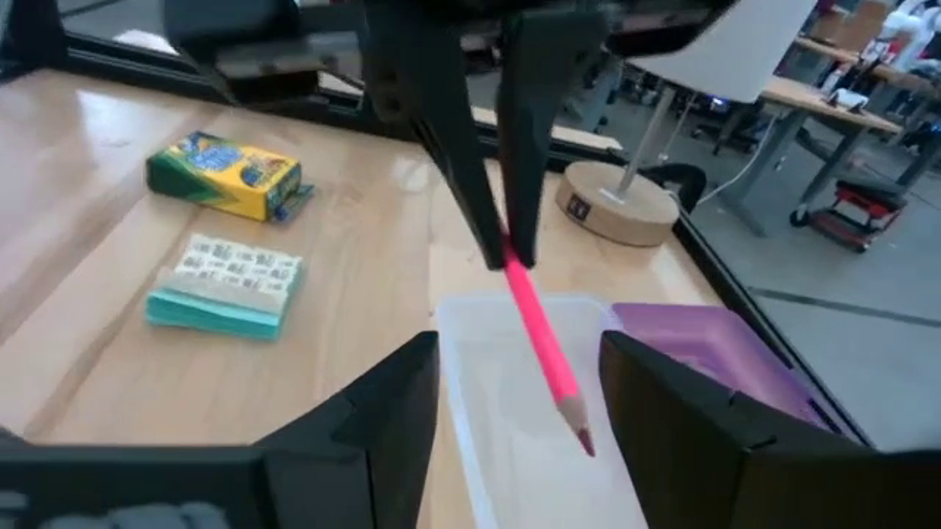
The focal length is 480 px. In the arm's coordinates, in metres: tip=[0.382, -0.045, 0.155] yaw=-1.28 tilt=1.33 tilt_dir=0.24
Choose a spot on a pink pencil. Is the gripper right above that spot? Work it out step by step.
Pink pencil: at (556, 369)
Going straight down, the gripper lands: below the picture
Error right in the picture ≈ 0.013 m
Error up in the picture ≈ 0.005 m
Picture right, in the arm's axes = (cos(yaw), sin(yaw)) = (cos(-1.28), sin(-1.28)) = (0.287, -0.958)
Picture up, in the arm's axes = (-sin(yaw), cos(yaw)) = (0.958, 0.287)
Move = error right × picture right + error up × picture up = 0.013 × (0.287, -0.958) + 0.005 × (0.958, 0.287) = (0.009, -0.011) m
Target = tip + move = (0.382, -0.045) + (0.009, -0.011) = (0.391, -0.056) m
Length of the move = √(0.009² + (-0.011)²) = 0.014 m
Lined up (within 0.02 m)? 0.014 < 0.02, so yes
